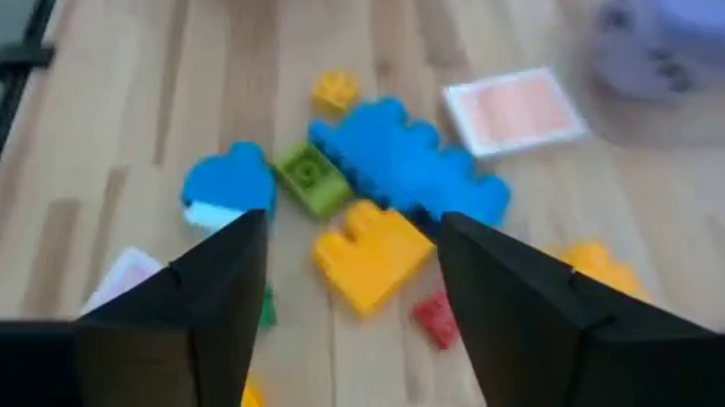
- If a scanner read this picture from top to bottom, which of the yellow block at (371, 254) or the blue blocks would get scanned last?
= the yellow block
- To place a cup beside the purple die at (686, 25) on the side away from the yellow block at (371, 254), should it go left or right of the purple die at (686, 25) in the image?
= right
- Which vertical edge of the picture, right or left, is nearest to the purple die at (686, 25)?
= right
